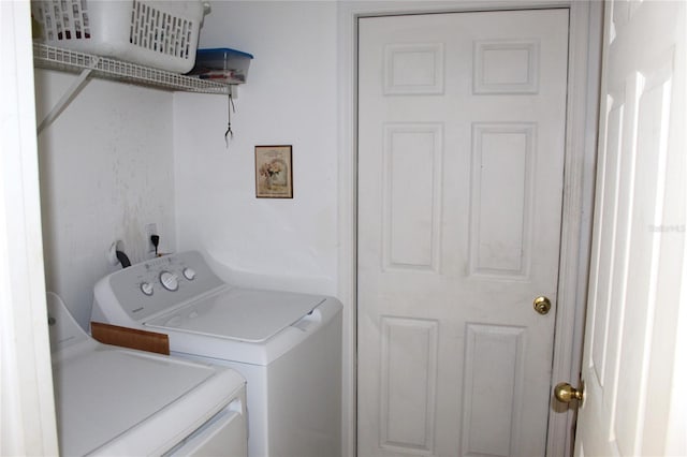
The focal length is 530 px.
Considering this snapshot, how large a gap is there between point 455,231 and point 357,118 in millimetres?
592

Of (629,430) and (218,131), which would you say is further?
(218,131)

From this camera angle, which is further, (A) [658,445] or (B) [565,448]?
(B) [565,448]

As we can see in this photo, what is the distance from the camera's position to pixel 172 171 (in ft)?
7.64

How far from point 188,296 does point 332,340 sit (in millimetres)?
584

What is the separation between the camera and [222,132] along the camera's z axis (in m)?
2.26

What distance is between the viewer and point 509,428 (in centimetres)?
211

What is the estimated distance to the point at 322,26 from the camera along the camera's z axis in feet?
6.81

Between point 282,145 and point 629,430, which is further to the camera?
point 282,145

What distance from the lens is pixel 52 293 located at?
5.29 ft

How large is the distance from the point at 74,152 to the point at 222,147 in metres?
0.61

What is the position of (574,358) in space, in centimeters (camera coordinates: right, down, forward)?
(88, 50, 201)

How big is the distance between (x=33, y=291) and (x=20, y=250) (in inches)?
2.3

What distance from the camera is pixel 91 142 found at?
1.88 metres

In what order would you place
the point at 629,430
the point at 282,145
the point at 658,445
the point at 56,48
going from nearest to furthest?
1. the point at 658,445
2. the point at 629,430
3. the point at 56,48
4. the point at 282,145

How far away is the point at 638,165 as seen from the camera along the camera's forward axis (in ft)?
2.56

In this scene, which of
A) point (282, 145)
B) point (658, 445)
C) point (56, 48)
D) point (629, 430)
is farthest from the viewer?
point (282, 145)

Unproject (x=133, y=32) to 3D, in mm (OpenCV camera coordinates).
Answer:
(-630, -588, 1579)

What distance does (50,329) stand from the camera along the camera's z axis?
1575mm

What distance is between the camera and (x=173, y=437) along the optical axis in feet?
3.95

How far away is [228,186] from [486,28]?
4.00ft

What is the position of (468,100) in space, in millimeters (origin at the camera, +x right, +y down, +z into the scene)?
(472, -485, 1986)

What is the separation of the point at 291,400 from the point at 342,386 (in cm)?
56
